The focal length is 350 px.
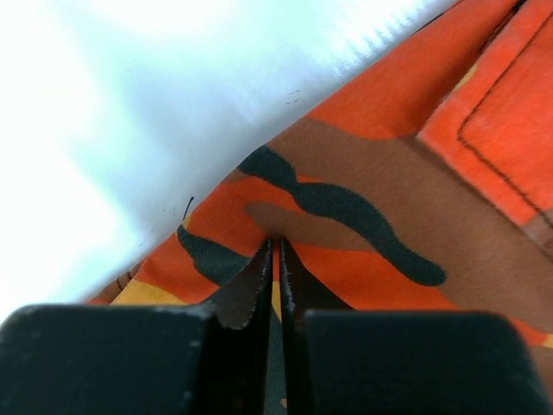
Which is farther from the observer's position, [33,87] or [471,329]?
[33,87]

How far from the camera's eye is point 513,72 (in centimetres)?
9.1

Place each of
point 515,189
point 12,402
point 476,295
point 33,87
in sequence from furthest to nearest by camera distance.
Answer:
point 33,87
point 476,295
point 515,189
point 12,402

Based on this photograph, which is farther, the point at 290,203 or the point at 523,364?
the point at 290,203

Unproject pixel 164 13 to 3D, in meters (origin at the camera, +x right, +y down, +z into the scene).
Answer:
(-0.041, -0.072, 0.129)

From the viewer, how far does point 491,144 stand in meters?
0.094

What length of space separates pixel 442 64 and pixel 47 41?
0.143 m

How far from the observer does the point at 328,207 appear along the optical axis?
0.418ft

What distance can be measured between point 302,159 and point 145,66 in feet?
0.234

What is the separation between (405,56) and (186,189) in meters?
0.097

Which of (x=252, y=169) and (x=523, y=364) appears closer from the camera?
(x=523, y=364)

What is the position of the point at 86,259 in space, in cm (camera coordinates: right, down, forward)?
(-9.0, 2.4, 16.7)

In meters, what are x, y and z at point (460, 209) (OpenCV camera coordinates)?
(0.060, 0.001, 0.113)

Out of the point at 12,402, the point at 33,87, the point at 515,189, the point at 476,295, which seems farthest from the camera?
the point at 33,87

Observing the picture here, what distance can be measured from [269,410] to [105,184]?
0.123 metres

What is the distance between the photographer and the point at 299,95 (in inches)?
5.24

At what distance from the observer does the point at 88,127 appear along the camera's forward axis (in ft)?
0.478

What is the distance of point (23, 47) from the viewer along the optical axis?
5.43 inches

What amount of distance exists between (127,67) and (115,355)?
132mm

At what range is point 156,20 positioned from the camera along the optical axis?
0.428ft

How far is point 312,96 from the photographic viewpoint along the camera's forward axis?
0.133m

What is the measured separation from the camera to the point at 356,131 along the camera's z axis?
0.115 metres

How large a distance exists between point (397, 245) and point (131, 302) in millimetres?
113
